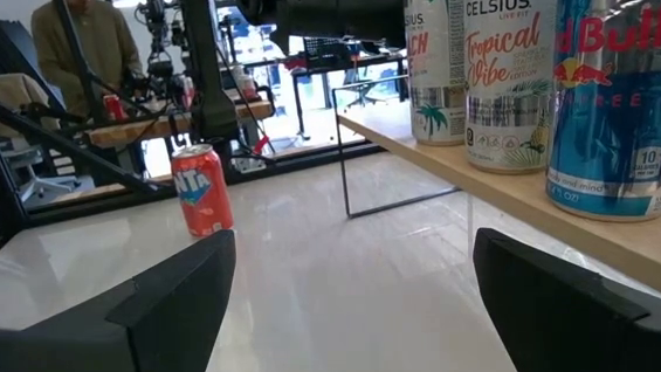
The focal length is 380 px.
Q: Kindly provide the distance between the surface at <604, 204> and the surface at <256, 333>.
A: approximately 311 millimetres
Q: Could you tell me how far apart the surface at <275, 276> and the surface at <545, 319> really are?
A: approximately 403 millimetres
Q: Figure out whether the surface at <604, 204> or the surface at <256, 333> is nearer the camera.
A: the surface at <604, 204>
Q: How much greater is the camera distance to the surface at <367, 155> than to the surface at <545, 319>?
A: approximately 768 millimetres
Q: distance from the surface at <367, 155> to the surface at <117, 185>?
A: approximately 556 millimetres
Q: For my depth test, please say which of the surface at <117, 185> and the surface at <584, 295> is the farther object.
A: the surface at <117, 185>
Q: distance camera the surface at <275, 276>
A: approximately 457 millimetres
